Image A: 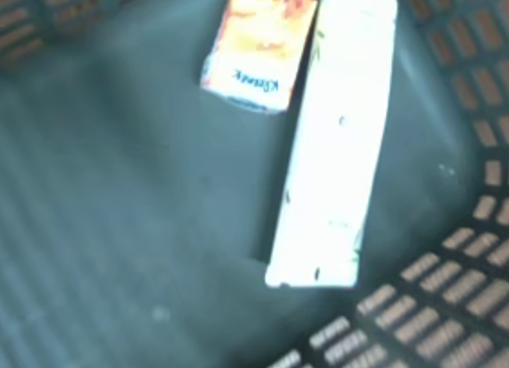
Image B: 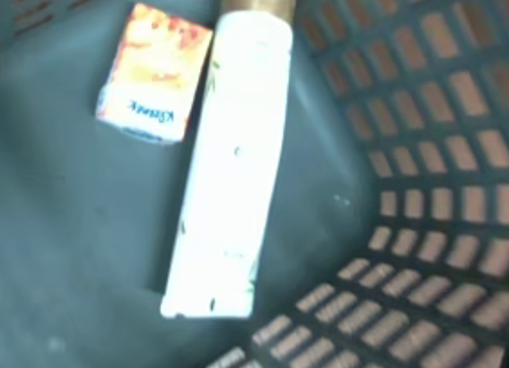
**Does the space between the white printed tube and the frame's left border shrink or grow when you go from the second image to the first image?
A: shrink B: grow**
B: grow

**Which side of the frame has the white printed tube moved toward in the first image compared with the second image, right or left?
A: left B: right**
B: right

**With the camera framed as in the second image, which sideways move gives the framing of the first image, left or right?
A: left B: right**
A: left

